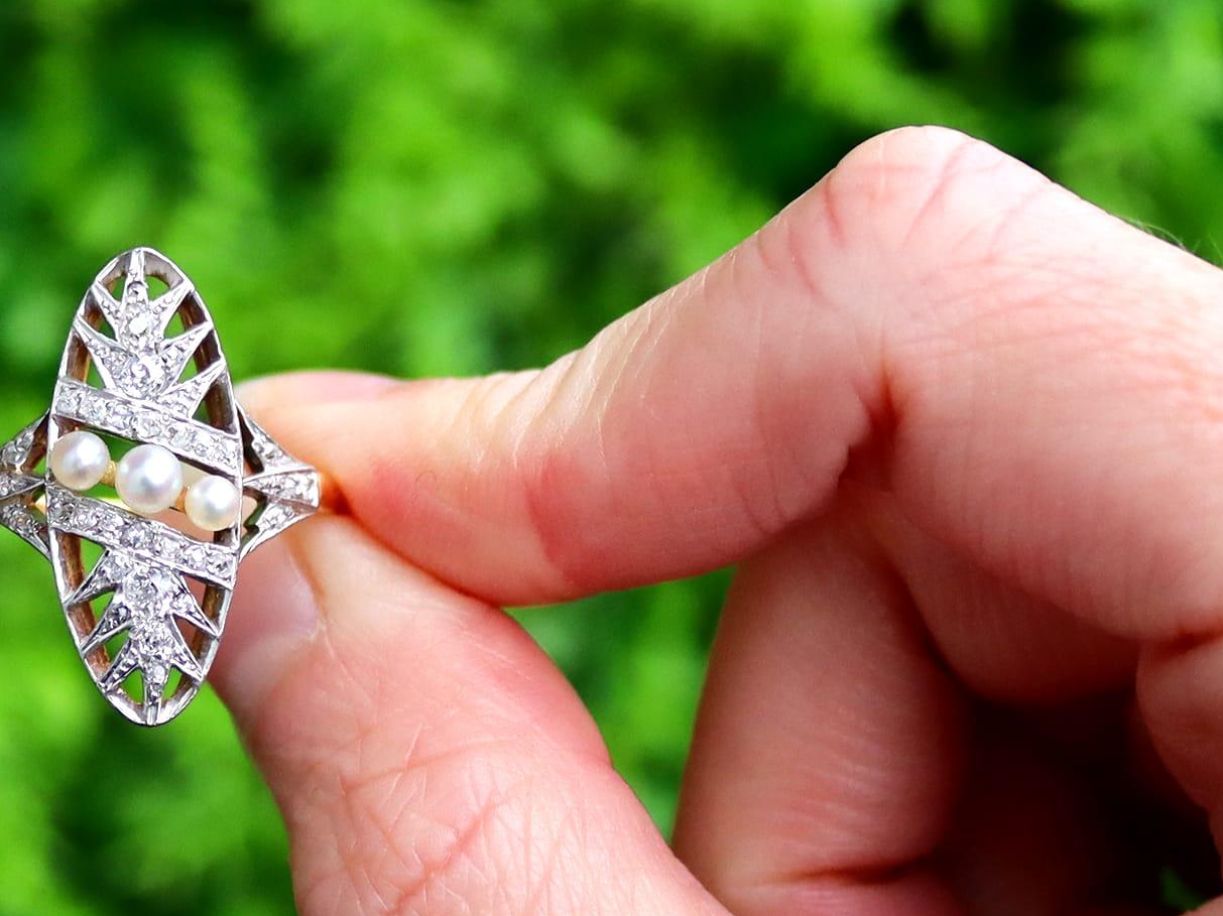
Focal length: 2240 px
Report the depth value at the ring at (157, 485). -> Somewhere near 4.6 in.
